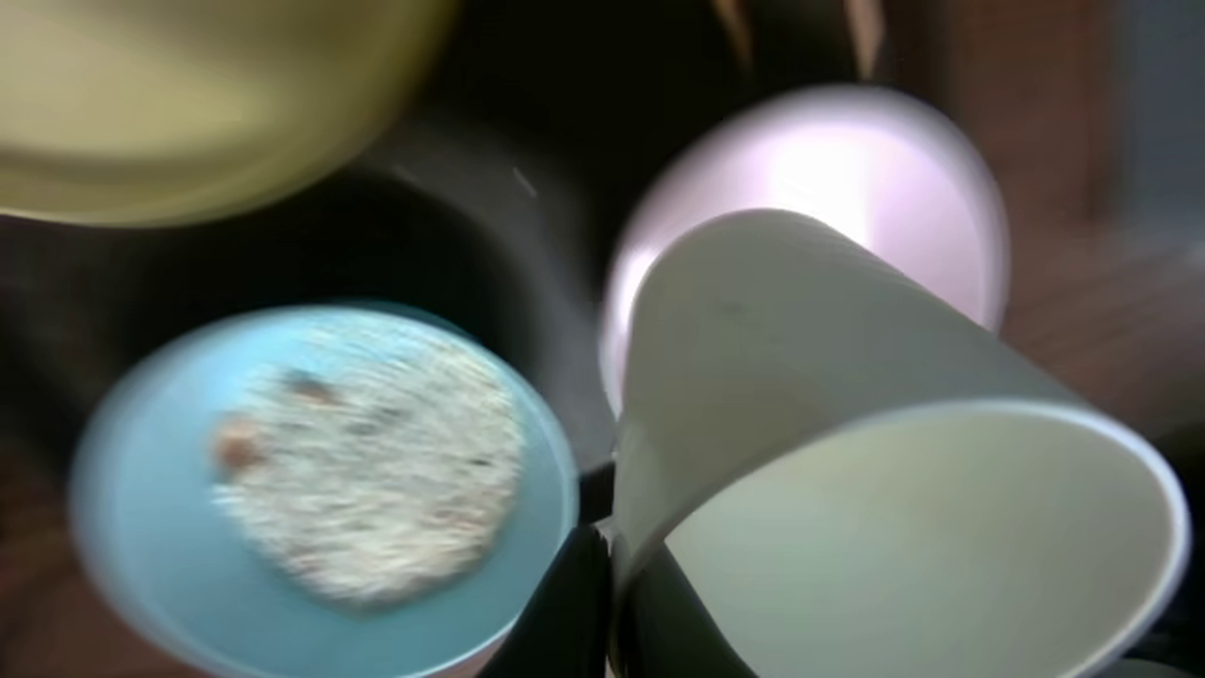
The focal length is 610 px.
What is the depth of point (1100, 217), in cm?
23.5
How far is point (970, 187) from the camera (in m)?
0.219
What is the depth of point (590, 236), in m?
0.195
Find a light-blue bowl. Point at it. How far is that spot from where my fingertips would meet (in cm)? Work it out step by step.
Where the fingertips would meet: pixel (601, 557), depth ≈ 9.5 cm
Light-blue bowl: pixel (208, 599), depth ≈ 17.6 cm
Forward = object depth - fingertip depth = 17.6 - 9.5 = 8.1 cm
Right of the fingertips ≈ -11.5 cm
Down from the fingertips ≈ 4.1 cm
Straight-line distance = sqrt(forward^2 + right^2 + down^2) = sqrt(8.1^2 + (-11.5)^2 + 4.1^2) = 14.7 cm
